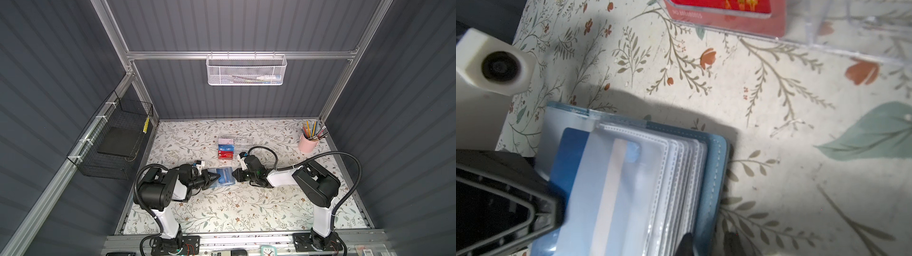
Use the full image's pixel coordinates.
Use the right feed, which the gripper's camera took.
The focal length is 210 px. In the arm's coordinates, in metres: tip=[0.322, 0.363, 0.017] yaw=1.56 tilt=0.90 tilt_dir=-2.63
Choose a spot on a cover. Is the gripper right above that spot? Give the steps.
Cover: pixel (715, 176)
Spot straight below the gripper: (709, 245)
Gap right in the picture: about 0.005 m
Gap up in the picture: about 0.028 m
Picture right, in the arm's axes = (cos(yaw), sin(yaw)) = (cos(1.56), sin(1.56)) = (0.011, 1.000)
Picture up, in the arm's axes = (-sin(yaw), cos(yaw)) = (-1.000, 0.011)
Move = gap right * picture right + gap up * picture up = 0.005 * (0.011, 1.000) + 0.028 * (-1.000, 0.011) = (-0.028, 0.005) m
New position = tip + move = (0.322, 0.363) + (-0.028, 0.005) = (0.294, 0.368) m
Distance to move = sqrt((-0.028)^2 + 0.005^2) = 0.028 m
Lined up (within 0.02 m)? 0.028 >= 0.02, so no
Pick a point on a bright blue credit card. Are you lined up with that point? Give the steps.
Bright blue credit card: pixel (570, 164)
Spot straight below the gripper: (709, 245)
Gap right in the picture: about -0.074 m
Gap up in the picture: about 0.036 m
Picture right, in the arm's axes = (cos(yaw), sin(yaw)) = (cos(1.56), sin(1.56)) = (0.011, 1.000)
Picture up, in the arm's axes = (-sin(yaw), cos(yaw)) = (-1.000, 0.011)
Move = gap right * picture right + gap up * picture up = -0.074 * (0.011, 1.000) + 0.036 * (-1.000, 0.011) = (-0.037, -0.074) m
New position = tip + move = (0.322, 0.363) + (-0.037, -0.074) = (0.285, 0.289) m
Distance to move = sqrt((-0.037)^2 + (-0.074)^2) = 0.083 m
Lined up (within 0.02 m)? 0.083 >= 0.02, so no
